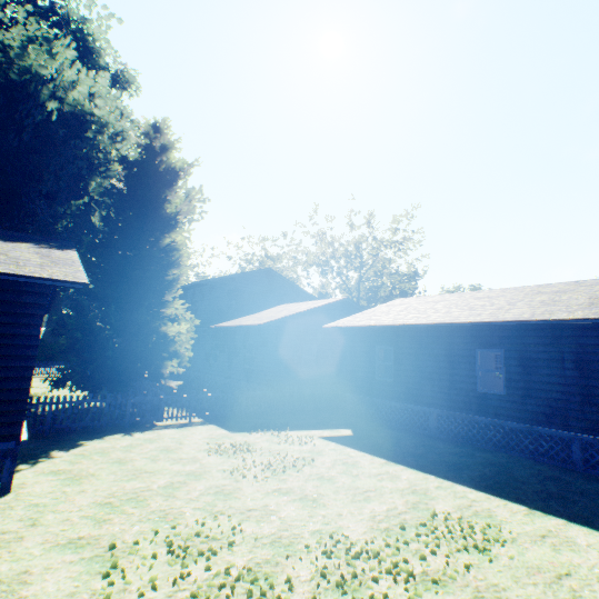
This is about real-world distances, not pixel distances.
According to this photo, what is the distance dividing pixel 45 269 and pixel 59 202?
1551 centimetres

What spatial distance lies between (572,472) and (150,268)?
734 inches

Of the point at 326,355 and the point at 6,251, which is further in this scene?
the point at 326,355

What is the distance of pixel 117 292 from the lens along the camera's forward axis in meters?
17.7

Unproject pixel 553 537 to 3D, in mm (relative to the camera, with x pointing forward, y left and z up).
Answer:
(6728, -4809, -4467)

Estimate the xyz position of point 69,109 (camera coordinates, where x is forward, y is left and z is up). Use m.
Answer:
(19.15, 12.28, 10.22)

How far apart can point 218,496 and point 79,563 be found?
2.97 meters

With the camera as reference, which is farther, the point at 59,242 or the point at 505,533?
the point at 59,242

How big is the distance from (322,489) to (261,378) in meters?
12.5

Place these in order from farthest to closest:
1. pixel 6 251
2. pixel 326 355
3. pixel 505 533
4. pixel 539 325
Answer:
pixel 326 355 > pixel 539 325 > pixel 6 251 > pixel 505 533

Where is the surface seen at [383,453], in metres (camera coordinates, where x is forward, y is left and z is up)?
(11.88, -2.81, -5.06)

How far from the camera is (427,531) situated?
6.84 meters

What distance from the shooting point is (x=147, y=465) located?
10144 millimetres

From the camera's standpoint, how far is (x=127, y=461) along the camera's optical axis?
34.0ft

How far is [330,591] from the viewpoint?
16.9 feet

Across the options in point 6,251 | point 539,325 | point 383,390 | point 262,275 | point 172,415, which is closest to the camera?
point 6,251

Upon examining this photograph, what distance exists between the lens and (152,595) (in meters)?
5.03

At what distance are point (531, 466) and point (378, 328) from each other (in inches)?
324

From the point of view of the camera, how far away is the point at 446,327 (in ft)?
48.0

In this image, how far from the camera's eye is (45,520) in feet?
22.9

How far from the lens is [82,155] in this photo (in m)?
20.9

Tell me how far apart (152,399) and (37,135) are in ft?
49.8

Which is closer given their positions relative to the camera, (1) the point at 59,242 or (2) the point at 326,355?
(1) the point at 59,242
